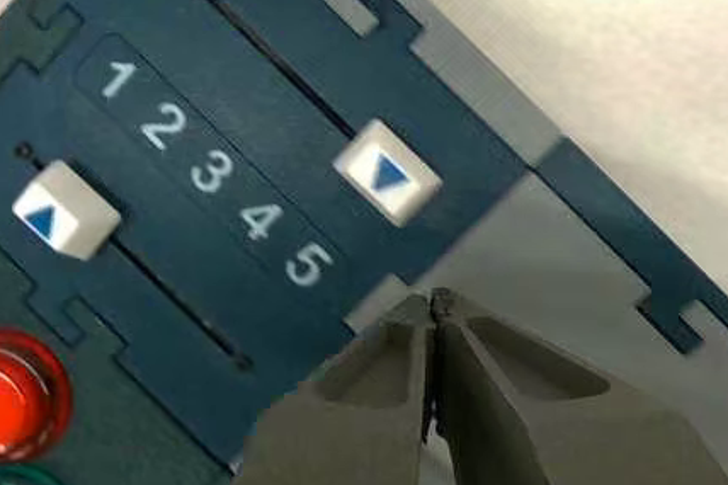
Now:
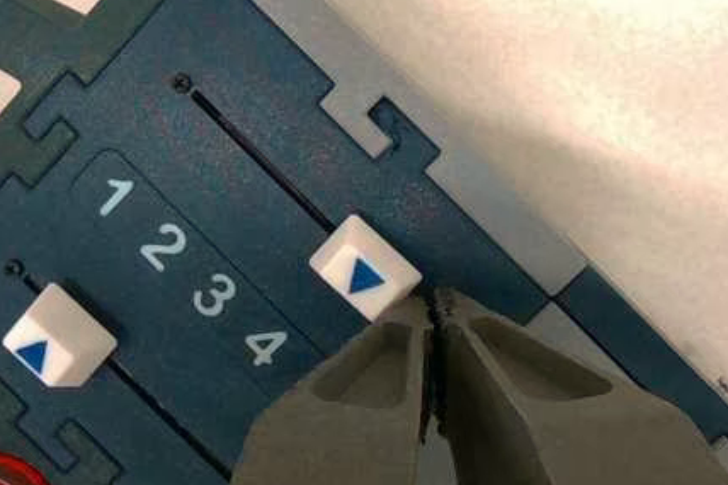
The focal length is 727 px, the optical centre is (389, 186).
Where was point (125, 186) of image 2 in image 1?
[127, 68]
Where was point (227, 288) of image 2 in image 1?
[223, 164]
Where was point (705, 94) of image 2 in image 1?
[685, 13]
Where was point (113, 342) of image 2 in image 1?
[116, 217]
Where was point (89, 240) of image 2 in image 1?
[93, 121]
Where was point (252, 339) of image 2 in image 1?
[248, 213]
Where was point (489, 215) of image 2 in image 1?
[470, 89]
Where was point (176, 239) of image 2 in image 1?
[175, 118]
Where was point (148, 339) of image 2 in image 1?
[149, 215]
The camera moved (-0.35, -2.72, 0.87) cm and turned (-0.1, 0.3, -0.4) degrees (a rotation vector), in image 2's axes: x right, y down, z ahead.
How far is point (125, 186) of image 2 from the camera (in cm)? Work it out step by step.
Match in image 1: (127, 68)
Lens distortion: small
Corrected for the turn = (127, 68) rotated by (0.1, -0.3, 0.4) degrees = (123, 65)
Parallax in y = 65 - 186 = -121 px
Pixels from centre = 65 - 186 = -121 px
Depth = (focal length * move down - pixels from centre * move ahead) / parallax = (727 * (-2.72) - (-121) * 0.87) / (-121) = (-1977.44 - (-105.27)) / (-121) = -1872.17 / (-121) = 15.5 cm
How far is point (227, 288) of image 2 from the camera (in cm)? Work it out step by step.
Match in image 1: (223, 164)
Lens distortion: small
Corrected for the turn = (223, 164) rotated by (0.1, -0.3, 0.4) degrees = (219, 162)
Parallax in y = 162 - 288 = -126 px
Pixels from centre = 162 - 186 = -24 px
Depth = (focal length * move down - pixels from centre * move ahead) / parallax = (727 * (-2.72) - (-24) * 0.87) / (-126) = (-1977.44 - (-20.88)) / (-126) = -1956.56 / (-126) = 15.5 cm
